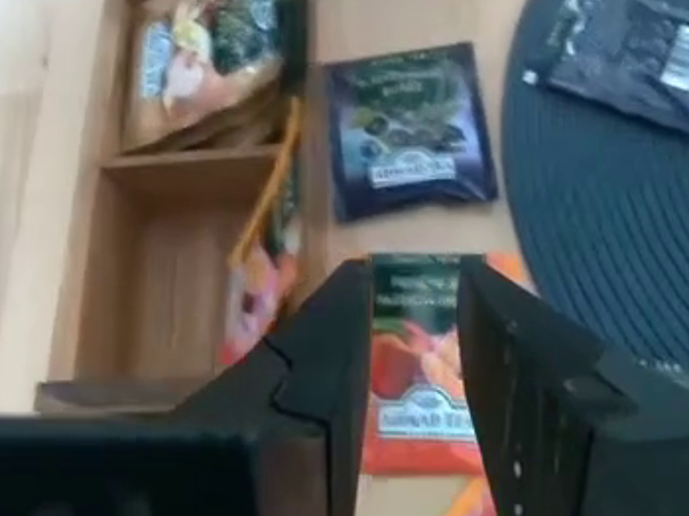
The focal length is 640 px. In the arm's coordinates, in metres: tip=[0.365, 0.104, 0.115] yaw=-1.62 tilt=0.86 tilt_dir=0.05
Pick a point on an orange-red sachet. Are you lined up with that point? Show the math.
Orange-red sachet: pixel (414, 387)
Spot straight below the gripper: (428, 421)
Error right in the picture ≈ -0.004 m
Error up in the picture ≈ 0.012 m
Picture right, in the arm's axes = (cos(yaw), sin(yaw)) = (cos(-1.62), sin(-1.62)) = (-0.049, -0.999)
Picture up, in the arm's axes = (-sin(yaw), cos(yaw)) = (0.999, -0.049)
Move = error right × picture right + error up × picture up = -0.004 × (-0.049, -0.999) + 0.012 × (0.999, -0.049) = (0.012, 0.003) m
New position = tip + move = (0.365, 0.104) + (0.012, 0.003) = (0.377, 0.107) m
Length of the move = √(0.012² + 0.003²) = 0.012 m
Lined up (within 0.02 m)? 0.012 < 0.02, so yes
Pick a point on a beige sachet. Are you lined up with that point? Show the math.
Beige sachet: pixel (205, 32)
Spot straight below the gripper: (428, 421)
Error right in the picture ≈ -0.069 m
Error up in the picture ≈ 0.120 m
Picture right, in the arm's axes = (cos(yaw), sin(yaw)) = (cos(-1.62), sin(-1.62)) = (-0.049, -0.999)
Picture up, in the arm's axes = (-sin(yaw), cos(yaw)) = (0.999, -0.049)
Move = error right × picture right + error up × picture up = -0.069 × (-0.049, -0.999) + 0.120 × (0.999, -0.049) = (0.123, 0.063) m
New position = tip + move = (0.365, 0.104) + (0.123, 0.063) = (0.488, 0.167) m
Length of the move = √(0.123² + 0.063²) = 0.138 m
Lined up (within 0.02 m)? 0.138 ≥ 0.02, so no
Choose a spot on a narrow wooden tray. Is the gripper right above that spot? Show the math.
Narrow wooden tray: pixel (170, 219)
Spot straight below the gripper: (428, 421)
Error right in the picture ≈ -0.094 m
Error up in the picture ≈ 0.073 m
Picture right, in the arm's axes = (cos(yaw), sin(yaw)) = (cos(-1.62), sin(-1.62)) = (-0.049, -0.999)
Picture up, in the arm's axes = (-sin(yaw), cos(yaw)) = (0.999, -0.049)
Move = error right × picture right + error up × picture up = -0.094 × (-0.049, -0.999) + 0.073 × (0.999, -0.049) = (0.078, 0.090) m
New position = tip + move = (0.365, 0.104) + (0.078, 0.090) = (0.443, 0.194) m
Length of the move = √(0.078² + 0.090²) = 0.119 m
Lined up (within 0.02 m)? 0.119 ≥ 0.02, so no
